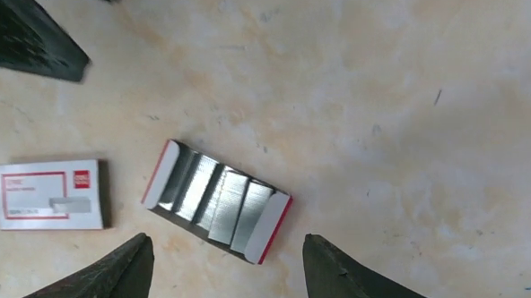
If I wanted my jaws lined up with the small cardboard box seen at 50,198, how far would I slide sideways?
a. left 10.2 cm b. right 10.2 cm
a
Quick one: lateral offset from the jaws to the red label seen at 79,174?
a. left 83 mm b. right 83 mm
a
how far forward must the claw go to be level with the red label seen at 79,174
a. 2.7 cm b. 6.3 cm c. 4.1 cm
b
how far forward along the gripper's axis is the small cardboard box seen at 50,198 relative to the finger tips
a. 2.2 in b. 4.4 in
a
